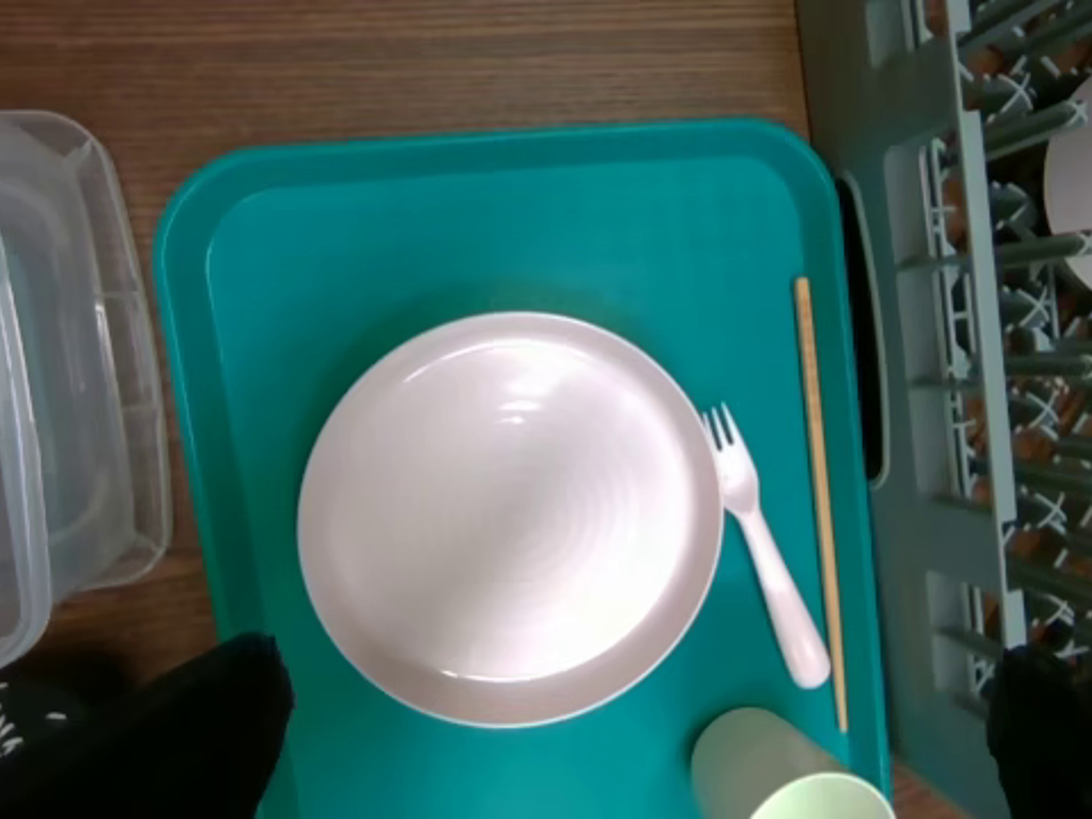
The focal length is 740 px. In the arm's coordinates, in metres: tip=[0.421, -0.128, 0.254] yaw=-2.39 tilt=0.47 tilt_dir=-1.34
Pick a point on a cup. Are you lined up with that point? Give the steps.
Cup: at (767, 776)
Going straight down, the gripper lands at: (503, 455)
Gap right in the image ≈ 0.105 m
Gap up in the image ≈ -0.129 m
Image right, in the arm's axes = (cos(yaw), sin(yaw)) = (cos(-2.39), sin(-2.39)) = (-0.731, -0.683)
Image up, in the arm's axes = (-sin(yaw), cos(yaw)) = (0.683, -0.731)
Move = gap right · image right + gap up · image up = 0.105 · (-0.731, -0.683) + (-0.129) · (0.683, -0.731) = (-0.165, 0.023) m
New position = tip + move = (0.421, -0.128) + (-0.165, 0.023) = (0.256, -0.105) m
Length of the move = √((-0.165)² + 0.023²) = 0.167 m
Lined up (within 0.02 m)? 0.167 ≥ 0.02, so no
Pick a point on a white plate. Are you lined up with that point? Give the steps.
White plate: at (515, 515)
Going straight down, the gripper lands at: (503, 455)
Gap right in the image ≈ 0.006 m
Gap up in the image ≈ -0.029 m
Image right, in the arm's axes = (cos(yaw), sin(yaw)) = (cos(-2.39), sin(-2.39)) = (-0.731, -0.683)
Image up, in the arm's axes = (-sin(yaw), cos(yaw)) = (0.683, -0.731)
Move = gap right · image right + gap up · image up = 0.006 · (-0.731, -0.683) + (-0.029) · (0.683, -0.731) = (-0.024, 0.017) m
New position = tip + move = (0.421, -0.128) + (-0.024, 0.017) = (0.397, -0.111) m
Length of the move = √((-0.024)² + 0.017²) = 0.029 m
Lined up (within 0.02 m)? 0.029 ≥ 0.02, so no
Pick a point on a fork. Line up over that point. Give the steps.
Fork: at (792, 624)
Going straight down, the gripper lands at: (503, 455)
Gap right in the image ≈ 0.144 m
Gap up in the image ≈ -0.088 m
Image right, in the arm's axes = (cos(yaw), sin(yaw)) = (cos(-2.39), sin(-2.39)) = (-0.731, -0.683)
Image up, in the arm's axes = (-sin(yaw), cos(yaw)) = (0.683, -0.731)
Move = gap right · image right + gap up · image up = 0.144 · (-0.731, -0.683) + (-0.088) · (0.683, -0.731) = (-0.165, -0.034) m
New position = tip + move = (0.421, -0.128) + (-0.165, -0.034) = (0.256, -0.162) m
Length of the move = √((-0.165)² + (-0.034)²) = 0.168 m
Already lined up (within 0.02 m)? 0.168 ≥ 0.02, so no
